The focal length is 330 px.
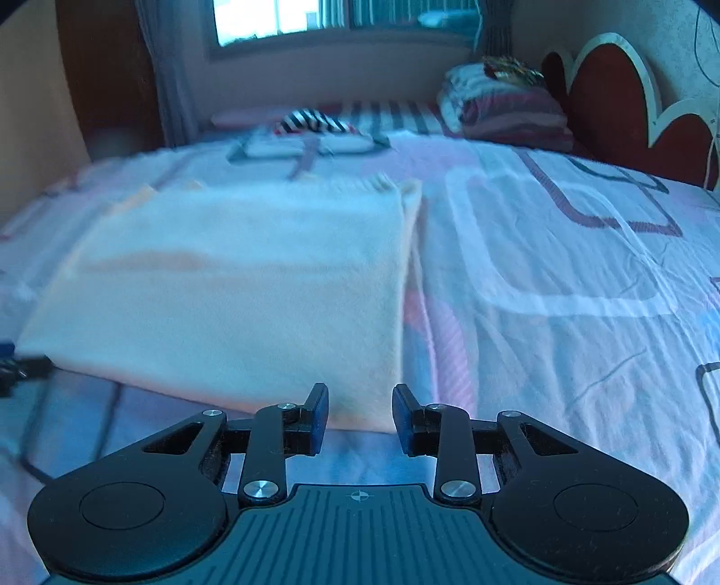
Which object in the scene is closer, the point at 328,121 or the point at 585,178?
the point at 585,178

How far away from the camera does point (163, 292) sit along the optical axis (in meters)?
0.25

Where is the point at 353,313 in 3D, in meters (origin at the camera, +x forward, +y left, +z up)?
(0.228, 0.004, -0.001)

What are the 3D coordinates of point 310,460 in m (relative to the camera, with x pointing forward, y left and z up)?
(0.167, 0.026, -0.079)

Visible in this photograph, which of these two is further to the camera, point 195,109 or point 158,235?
point 195,109

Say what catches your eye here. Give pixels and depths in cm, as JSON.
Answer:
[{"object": "folded cream cloth", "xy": [234, 288], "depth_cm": 25.2}, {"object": "bed", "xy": [562, 279], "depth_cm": 25.4}]

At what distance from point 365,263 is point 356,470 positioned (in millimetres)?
160

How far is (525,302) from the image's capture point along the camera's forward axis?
238mm

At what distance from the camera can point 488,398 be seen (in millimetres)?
186

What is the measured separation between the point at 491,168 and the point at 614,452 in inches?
14.89

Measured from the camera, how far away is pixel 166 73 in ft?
4.50

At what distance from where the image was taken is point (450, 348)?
21.1 cm

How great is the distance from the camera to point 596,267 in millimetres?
265

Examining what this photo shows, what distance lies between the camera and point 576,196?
14.22 inches

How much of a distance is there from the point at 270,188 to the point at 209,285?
0.17 m

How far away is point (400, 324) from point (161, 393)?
16.8 centimetres

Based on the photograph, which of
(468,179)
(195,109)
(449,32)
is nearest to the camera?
(468,179)

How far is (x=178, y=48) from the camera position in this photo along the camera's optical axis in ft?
4.34
